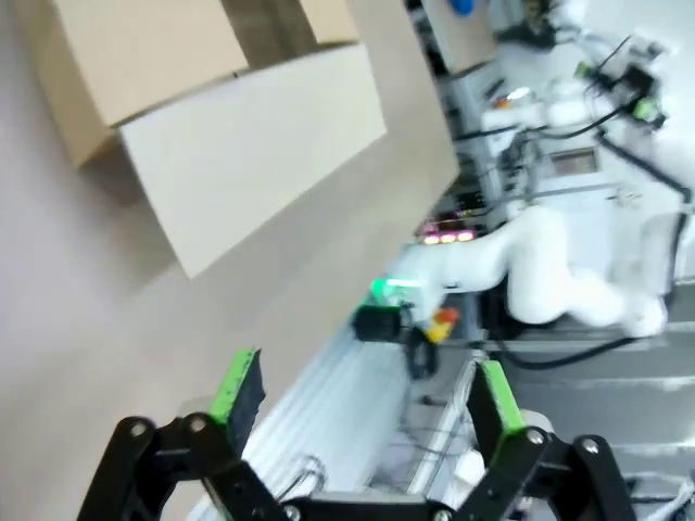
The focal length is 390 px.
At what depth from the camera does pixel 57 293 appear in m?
0.264

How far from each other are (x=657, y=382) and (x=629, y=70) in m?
2.844

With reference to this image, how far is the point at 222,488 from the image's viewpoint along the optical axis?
0.075 metres

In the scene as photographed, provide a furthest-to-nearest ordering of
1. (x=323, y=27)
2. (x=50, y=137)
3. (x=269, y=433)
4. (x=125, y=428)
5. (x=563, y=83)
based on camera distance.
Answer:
(x=563, y=83) > (x=269, y=433) > (x=323, y=27) > (x=50, y=137) > (x=125, y=428)

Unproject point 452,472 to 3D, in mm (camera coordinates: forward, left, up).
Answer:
(904, -271, -536)

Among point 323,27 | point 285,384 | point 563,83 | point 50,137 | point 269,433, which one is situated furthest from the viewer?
point 563,83

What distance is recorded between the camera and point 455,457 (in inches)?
35.99

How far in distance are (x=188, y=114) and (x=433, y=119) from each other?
698mm

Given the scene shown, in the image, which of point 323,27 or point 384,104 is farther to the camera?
point 384,104

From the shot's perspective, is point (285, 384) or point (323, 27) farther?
point (285, 384)

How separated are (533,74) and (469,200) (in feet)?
4.600

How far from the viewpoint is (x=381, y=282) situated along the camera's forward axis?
34.45 inches

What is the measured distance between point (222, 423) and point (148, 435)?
0.83 inches

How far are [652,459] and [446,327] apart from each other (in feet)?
7.315

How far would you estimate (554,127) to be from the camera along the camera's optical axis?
153.7cm

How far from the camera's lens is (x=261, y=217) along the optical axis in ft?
1.075

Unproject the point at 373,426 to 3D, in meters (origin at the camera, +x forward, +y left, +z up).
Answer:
(0.852, -0.057, -0.366)

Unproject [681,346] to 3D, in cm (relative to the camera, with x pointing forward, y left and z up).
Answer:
(226.8, -264.0, -63.7)

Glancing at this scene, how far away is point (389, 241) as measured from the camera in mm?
668

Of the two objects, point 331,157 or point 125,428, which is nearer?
point 125,428

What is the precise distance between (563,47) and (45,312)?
3.117 meters

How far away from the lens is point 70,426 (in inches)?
10.14

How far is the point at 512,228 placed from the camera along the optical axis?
77.4 centimetres
